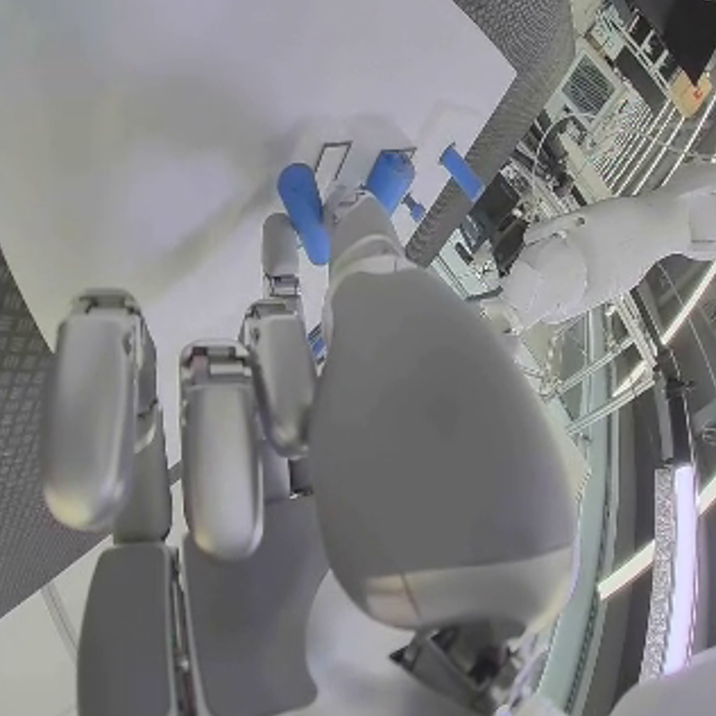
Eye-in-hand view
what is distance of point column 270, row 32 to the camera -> Approximately 6.8 cm
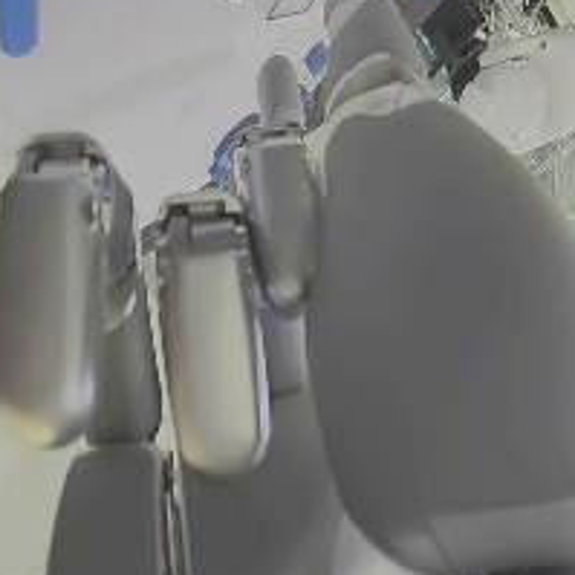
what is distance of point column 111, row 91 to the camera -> Approximately 17.3 cm
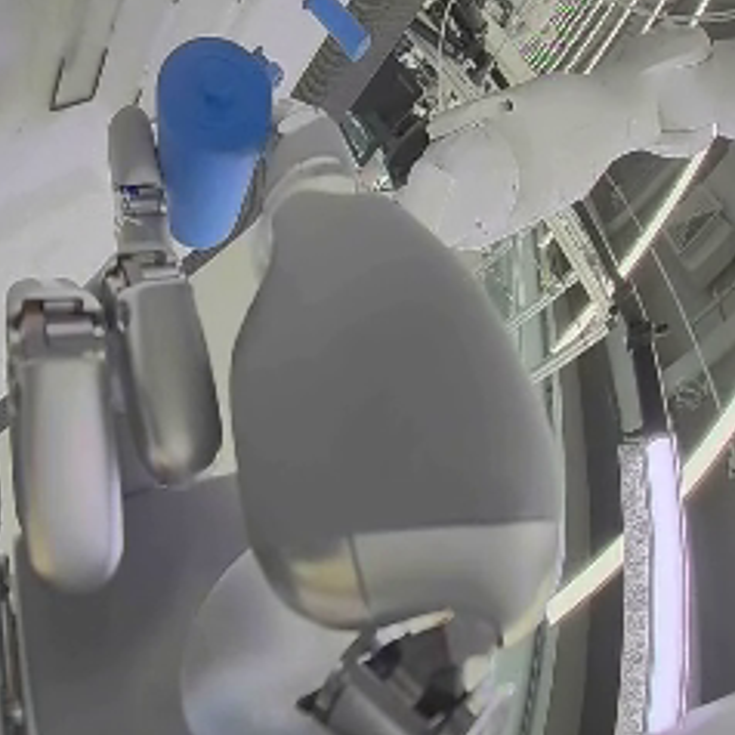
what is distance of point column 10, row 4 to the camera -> Approximately 5.8 cm
